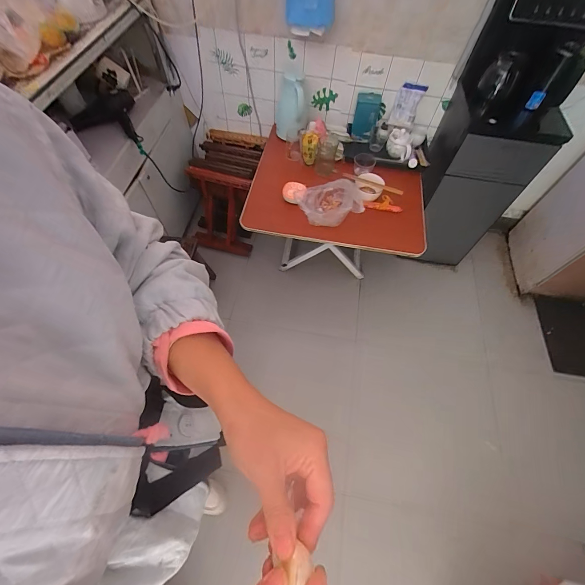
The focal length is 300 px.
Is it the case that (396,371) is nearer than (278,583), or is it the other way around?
(278,583)

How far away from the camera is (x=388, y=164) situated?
124.0 cm

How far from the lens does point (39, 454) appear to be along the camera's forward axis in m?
0.144

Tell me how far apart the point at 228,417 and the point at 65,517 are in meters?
0.104

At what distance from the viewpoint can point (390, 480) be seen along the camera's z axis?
1.110 m

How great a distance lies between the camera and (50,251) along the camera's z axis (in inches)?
6.90

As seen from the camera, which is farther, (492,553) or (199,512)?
(492,553)

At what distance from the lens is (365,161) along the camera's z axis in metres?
1.193

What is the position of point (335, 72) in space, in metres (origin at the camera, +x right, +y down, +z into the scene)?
(0.171, -0.869, 1.187)

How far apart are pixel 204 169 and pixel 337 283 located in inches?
31.83

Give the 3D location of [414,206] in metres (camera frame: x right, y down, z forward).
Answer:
(0.450, -0.317, 1.111)

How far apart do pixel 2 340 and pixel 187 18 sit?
4.674 ft

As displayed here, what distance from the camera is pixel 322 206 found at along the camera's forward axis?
113.1 cm

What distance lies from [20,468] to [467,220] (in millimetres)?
1531

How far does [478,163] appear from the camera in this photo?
1086 mm

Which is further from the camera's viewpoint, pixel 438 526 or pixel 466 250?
pixel 466 250

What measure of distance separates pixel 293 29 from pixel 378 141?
0.521 metres

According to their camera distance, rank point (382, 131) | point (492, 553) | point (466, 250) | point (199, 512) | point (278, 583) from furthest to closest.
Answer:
1. point (466, 250)
2. point (382, 131)
3. point (492, 553)
4. point (199, 512)
5. point (278, 583)

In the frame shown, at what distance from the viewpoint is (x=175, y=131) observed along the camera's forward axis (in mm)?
1434

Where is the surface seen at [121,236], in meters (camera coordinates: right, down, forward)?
(-0.145, -0.047, 0.255)

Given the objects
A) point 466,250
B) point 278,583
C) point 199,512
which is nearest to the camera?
point 278,583

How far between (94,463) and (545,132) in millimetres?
1463

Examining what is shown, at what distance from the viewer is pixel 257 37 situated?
3.676ft
